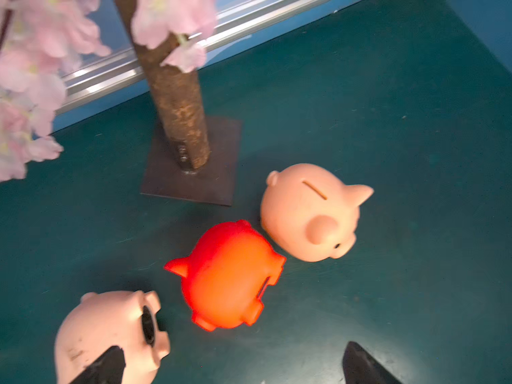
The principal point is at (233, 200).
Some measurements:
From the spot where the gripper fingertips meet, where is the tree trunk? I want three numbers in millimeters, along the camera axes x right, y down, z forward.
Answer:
(-52, -154, 113)
